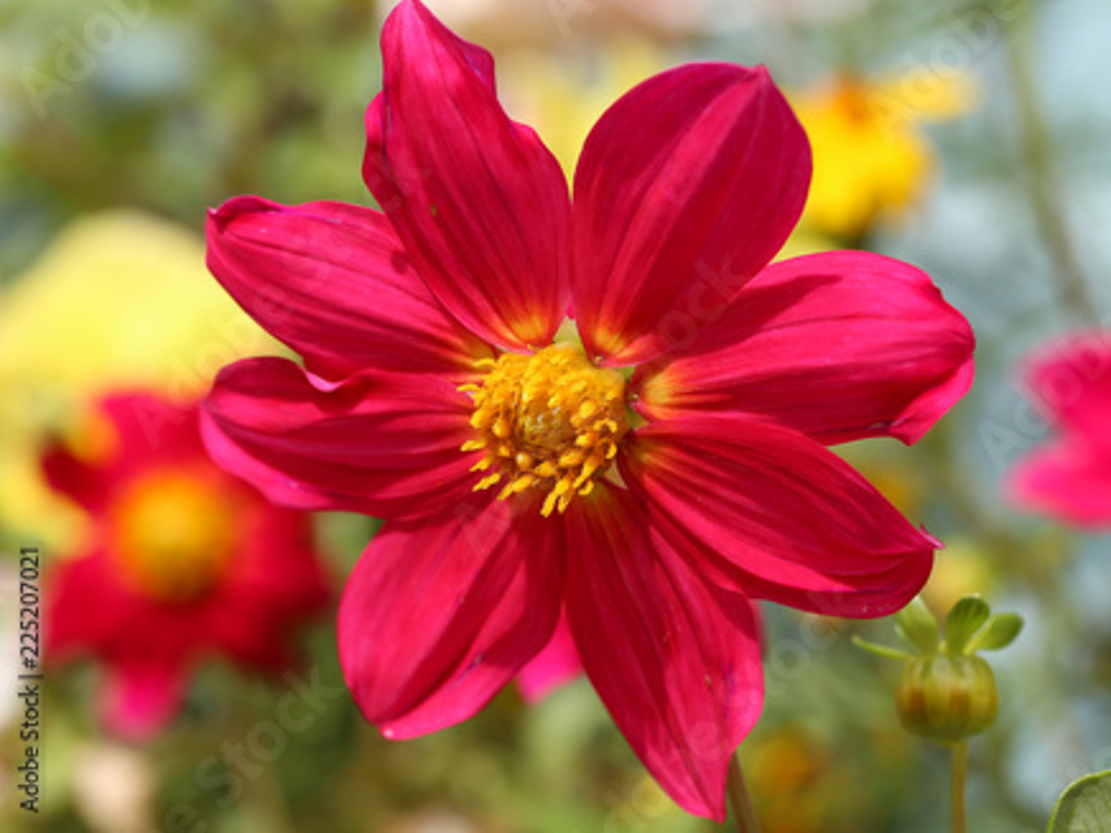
Q: Check the length of the pink petal at (467, 184). Give it in cm. Answer in a sentence.
A: At its longest, the pink petal at (467, 184) measures roughly 4.0 centimeters.
Q: How wide does the flower disc floret at (546, 424) measure? Give it in cm. Answer in a sentence.
A: The real width of the flower disc floret at (546, 424) is roughly 1.9 centimeters.
Q: For a two-finger grasp, how wide is the pink flower at (587, 421)? Give it in cm. Answer in a sentence.
A: The pink flower at (587, 421) is approximately 8.7 centimeters in width.
Q: Judging by the image, how wide do you think the pink petal at (467, 184) is? Give it in cm. Answer in a sentence.
A: The width of the pink petal at (467, 184) is 1.9 centimeters.
Q: Tell me the width of the background pink flower at (172, 564) in the real world. Give it in cm. Answer in a sentence.
A: The true width of the background pink flower at (172, 564) is 8.2 centimeters.
